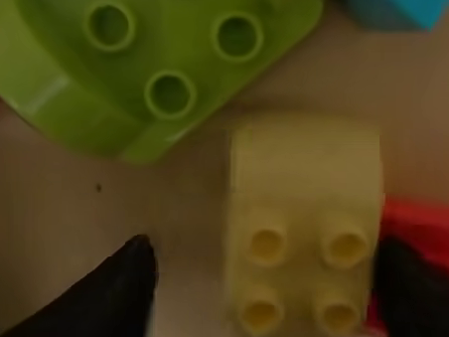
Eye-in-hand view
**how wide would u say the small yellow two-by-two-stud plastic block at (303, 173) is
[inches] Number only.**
1.3

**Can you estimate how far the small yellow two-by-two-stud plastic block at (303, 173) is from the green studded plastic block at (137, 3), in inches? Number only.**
1.8

